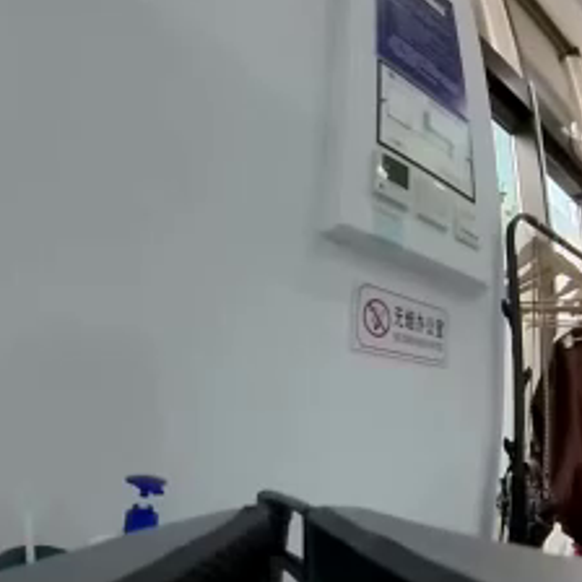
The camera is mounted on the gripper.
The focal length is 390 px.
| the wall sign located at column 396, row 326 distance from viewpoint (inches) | 26.9 |
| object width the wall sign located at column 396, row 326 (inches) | 4.6 |
